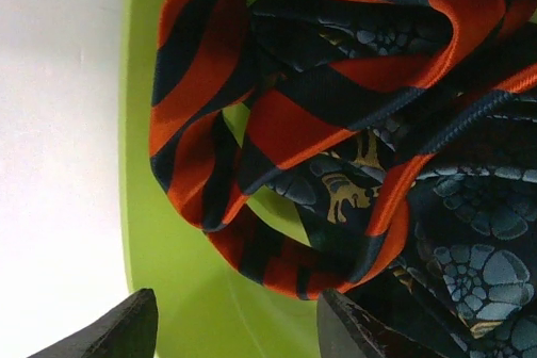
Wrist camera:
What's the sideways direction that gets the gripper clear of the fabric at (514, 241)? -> Left.
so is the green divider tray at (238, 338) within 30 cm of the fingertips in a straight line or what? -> Yes.
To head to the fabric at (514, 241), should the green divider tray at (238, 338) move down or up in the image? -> Up.
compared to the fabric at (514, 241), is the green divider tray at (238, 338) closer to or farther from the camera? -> Farther.
